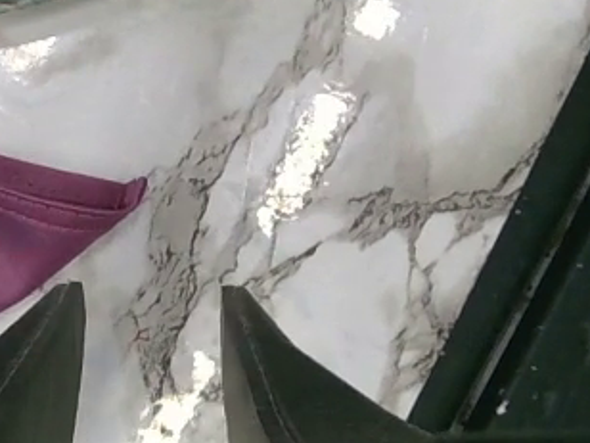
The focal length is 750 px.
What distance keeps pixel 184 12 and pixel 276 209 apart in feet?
0.196

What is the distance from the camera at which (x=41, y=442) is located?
3.97 inches

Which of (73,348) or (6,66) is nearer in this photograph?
(73,348)

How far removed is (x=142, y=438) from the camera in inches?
8.00

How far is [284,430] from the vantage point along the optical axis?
7.9cm

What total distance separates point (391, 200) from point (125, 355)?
0.087m

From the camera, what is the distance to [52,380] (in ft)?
0.355

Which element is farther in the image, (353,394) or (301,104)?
(301,104)

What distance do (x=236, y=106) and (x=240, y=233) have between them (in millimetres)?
35

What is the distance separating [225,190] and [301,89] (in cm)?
3.6

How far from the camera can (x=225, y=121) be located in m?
0.206

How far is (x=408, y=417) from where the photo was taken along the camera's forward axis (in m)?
0.226

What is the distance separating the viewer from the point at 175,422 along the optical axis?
20.6 centimetres

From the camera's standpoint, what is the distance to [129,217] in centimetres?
20.0

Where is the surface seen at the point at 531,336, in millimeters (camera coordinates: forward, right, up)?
(237, 70, -34)

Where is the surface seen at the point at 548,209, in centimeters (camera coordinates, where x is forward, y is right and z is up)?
(23.6, 7.5, 0.4)

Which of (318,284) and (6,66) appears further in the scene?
(318,284)

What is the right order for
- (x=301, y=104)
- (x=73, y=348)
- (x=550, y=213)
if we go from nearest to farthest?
(x=73, y=348)
(x=301, y=104)
(x=550, y=213)

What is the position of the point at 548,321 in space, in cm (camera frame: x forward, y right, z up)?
(23.8, 7.5, -3.0)

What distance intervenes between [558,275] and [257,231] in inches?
3.71

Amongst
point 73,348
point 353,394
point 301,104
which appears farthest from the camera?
point 301,104

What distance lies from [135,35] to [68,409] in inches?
4.31

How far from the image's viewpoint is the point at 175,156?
0.665 feet
